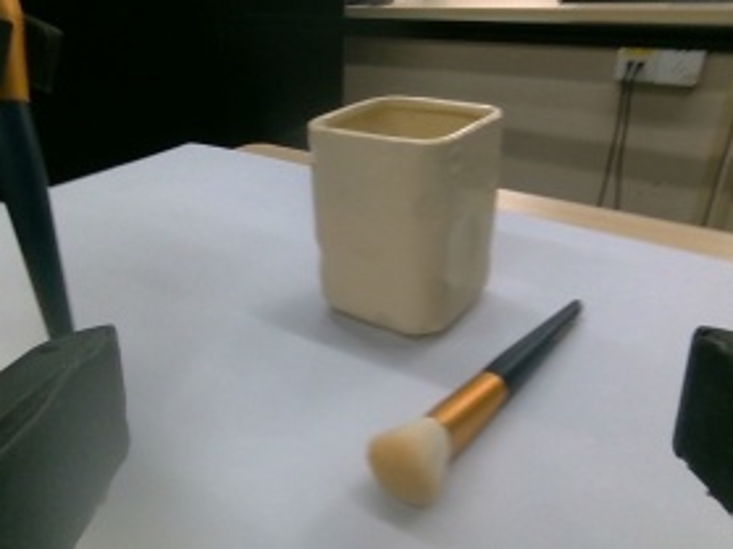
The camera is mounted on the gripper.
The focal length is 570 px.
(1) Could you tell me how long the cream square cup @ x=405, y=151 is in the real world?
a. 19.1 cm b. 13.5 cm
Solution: b
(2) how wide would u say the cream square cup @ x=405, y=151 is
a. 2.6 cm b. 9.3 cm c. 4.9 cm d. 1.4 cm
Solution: b
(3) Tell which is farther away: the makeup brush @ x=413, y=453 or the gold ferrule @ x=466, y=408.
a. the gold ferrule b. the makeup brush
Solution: a
